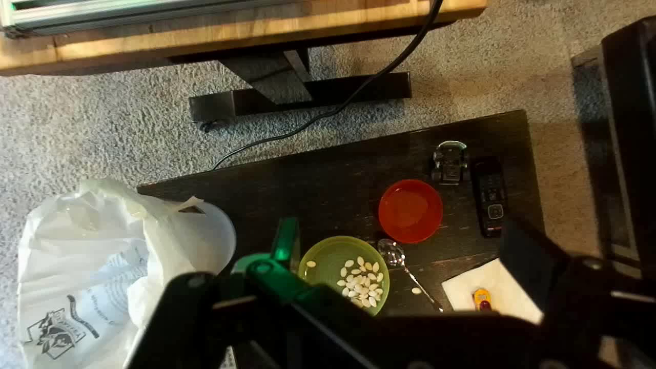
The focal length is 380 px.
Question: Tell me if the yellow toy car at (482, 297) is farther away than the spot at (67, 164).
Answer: No

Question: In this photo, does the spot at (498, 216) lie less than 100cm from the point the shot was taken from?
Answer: Yes

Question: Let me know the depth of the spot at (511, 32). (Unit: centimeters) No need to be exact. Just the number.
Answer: 111

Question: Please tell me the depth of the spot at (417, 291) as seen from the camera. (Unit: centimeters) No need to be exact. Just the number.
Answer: 76

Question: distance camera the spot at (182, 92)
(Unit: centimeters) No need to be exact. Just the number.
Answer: 122

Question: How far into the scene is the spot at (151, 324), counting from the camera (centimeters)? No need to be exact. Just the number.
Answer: 9

